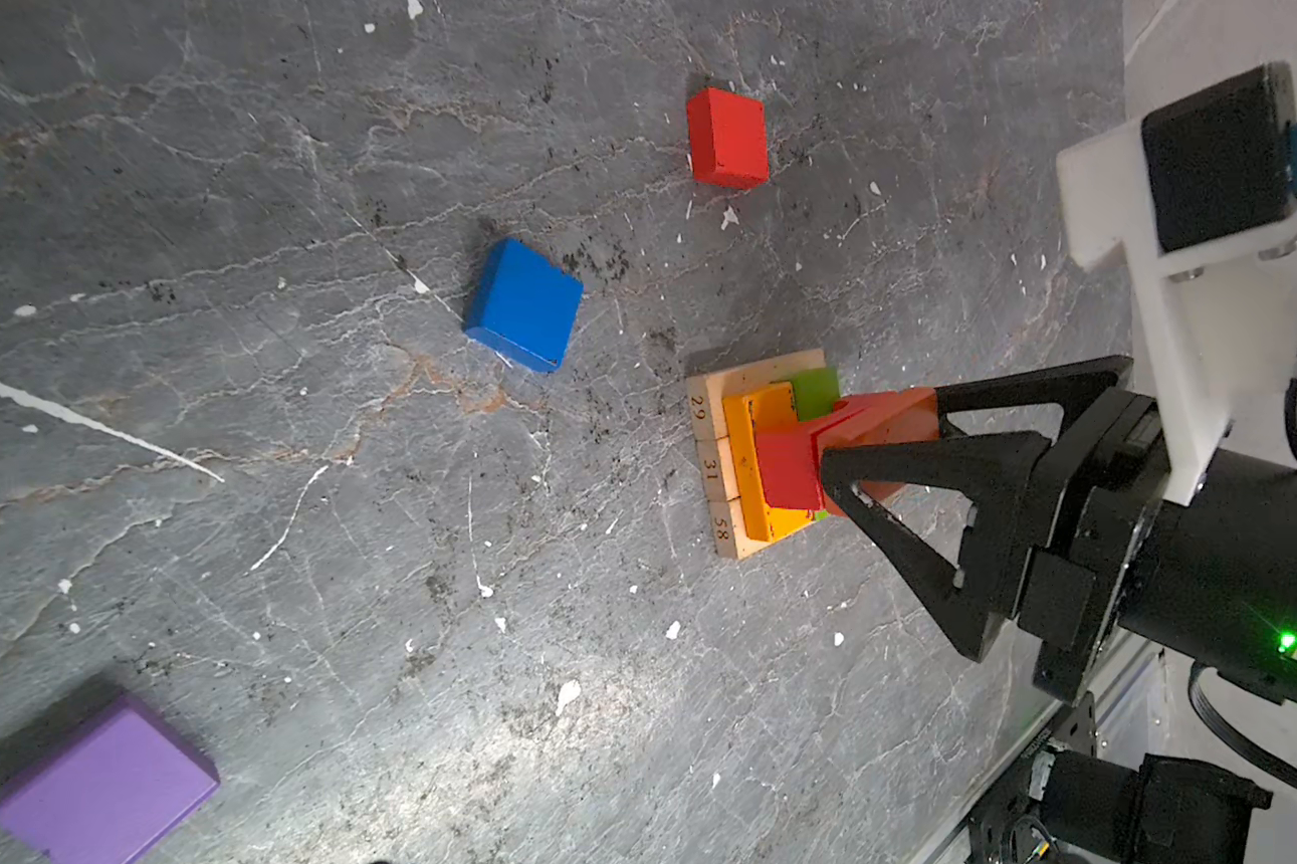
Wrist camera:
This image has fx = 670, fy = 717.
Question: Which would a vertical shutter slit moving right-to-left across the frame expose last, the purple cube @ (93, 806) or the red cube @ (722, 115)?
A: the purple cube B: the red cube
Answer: A

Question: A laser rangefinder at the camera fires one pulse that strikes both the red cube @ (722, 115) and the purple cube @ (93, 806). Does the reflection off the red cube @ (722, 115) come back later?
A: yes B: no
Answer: A

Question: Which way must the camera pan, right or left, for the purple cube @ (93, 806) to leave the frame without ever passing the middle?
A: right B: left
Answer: A

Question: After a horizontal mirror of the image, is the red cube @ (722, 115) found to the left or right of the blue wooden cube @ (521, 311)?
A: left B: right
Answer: A

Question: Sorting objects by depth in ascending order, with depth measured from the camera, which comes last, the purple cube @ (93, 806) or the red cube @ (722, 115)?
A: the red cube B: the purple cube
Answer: A

